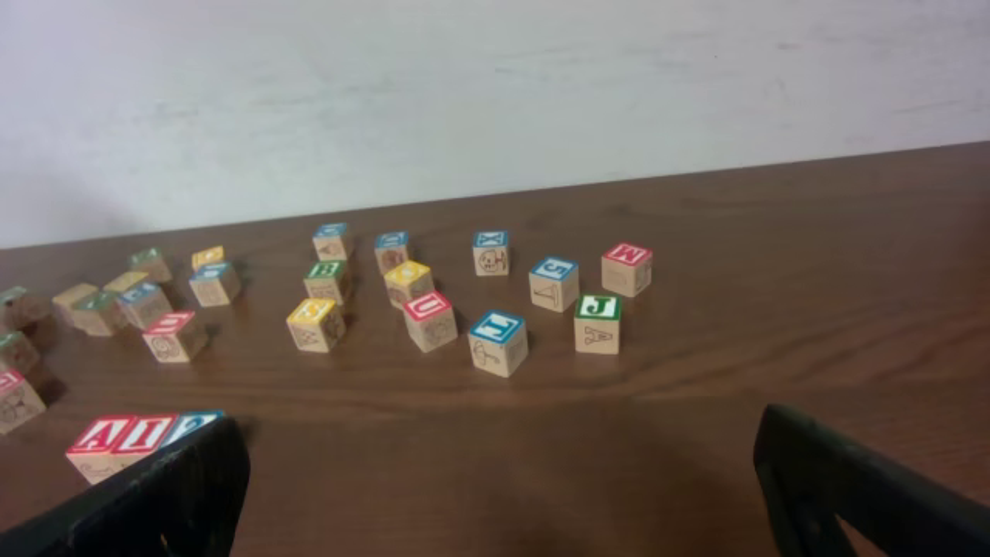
Is 0.57 m more than the distance from the fingertips to the yellow block seen at <404, 276>?
A) Yes
B) No
=> A) Yes
